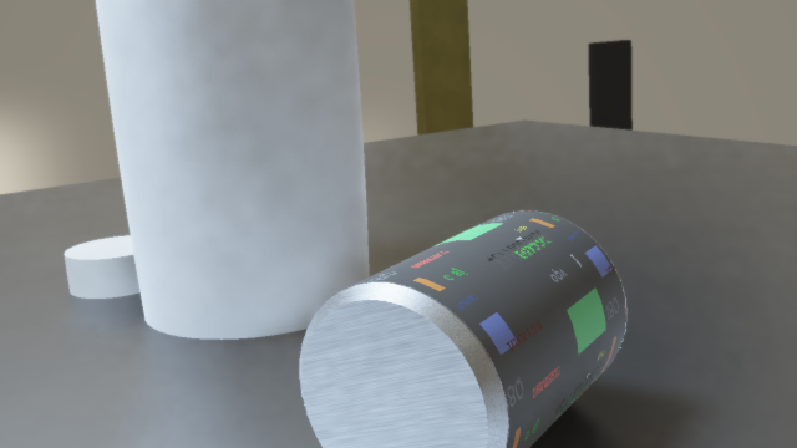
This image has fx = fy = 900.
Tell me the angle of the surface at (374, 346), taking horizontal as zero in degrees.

90

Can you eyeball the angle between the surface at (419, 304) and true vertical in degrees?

42

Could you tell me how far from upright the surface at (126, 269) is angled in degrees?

0

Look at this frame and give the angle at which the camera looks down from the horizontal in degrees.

13

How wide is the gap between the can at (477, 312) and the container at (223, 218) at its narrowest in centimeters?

10.0

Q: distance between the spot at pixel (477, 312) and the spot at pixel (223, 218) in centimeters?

20.4

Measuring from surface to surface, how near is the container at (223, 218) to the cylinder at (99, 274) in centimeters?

1.6

